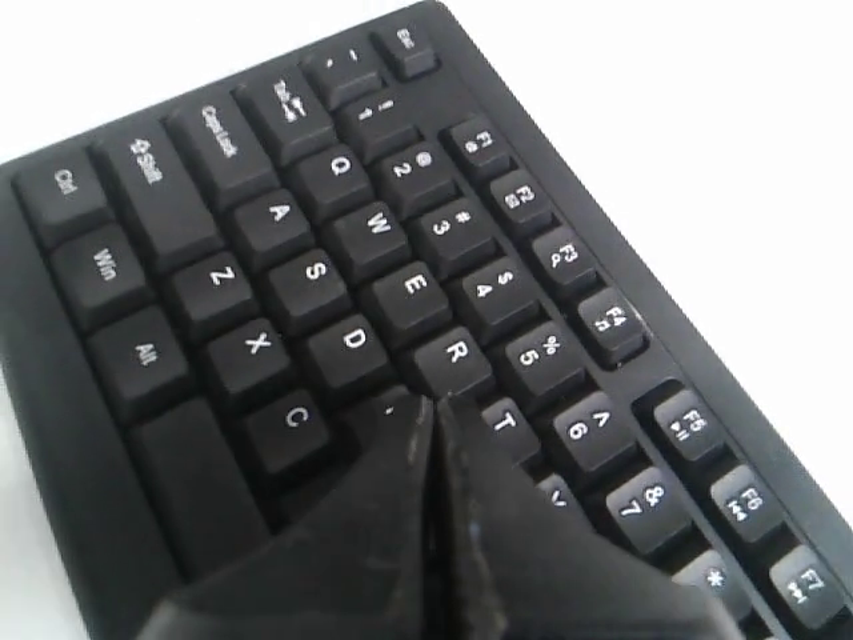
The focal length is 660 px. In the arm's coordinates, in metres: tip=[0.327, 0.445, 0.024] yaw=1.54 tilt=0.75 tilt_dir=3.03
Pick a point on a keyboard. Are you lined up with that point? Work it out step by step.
Keyboard: pixel (268, 280)
Going straight down, the gripper lands at: (424, 487)
Error right in the picture ≈ -0.036 m
Error up in the picture ≈ 0.045 m
Picture right, in the arm's axes = (cos(yaw), sin(yaw)) = (cos(1.54), sin(1.54)) = (0.031, 1.000)
Picture up, in the arm's axes = (-sin(yaw), cos(yaw)) = (-1.000, 0.031)
Move = error right × picture right + error up × picture up = -0.036 × (0.031, 1.000) + 0.045 × (-1.000, 0.031) = (-0.046, -0.035) m
New position = tip + move = (0.327, 0.445) + (-0.046, -0.035) = (0.281, 0.410) m
Length of the move = √((-0.046)² + (-0.035)²) = 0.058 m
Lined up (within 0.02 m)? 0.058 ≥ 0.02, so no
